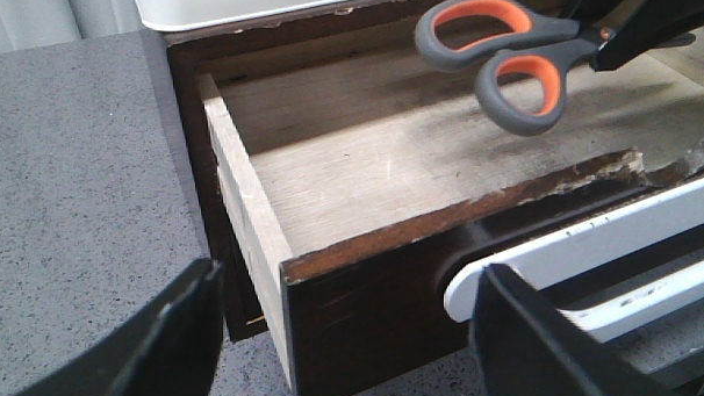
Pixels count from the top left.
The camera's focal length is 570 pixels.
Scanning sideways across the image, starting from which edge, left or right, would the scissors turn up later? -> left
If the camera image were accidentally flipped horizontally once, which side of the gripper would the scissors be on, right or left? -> left
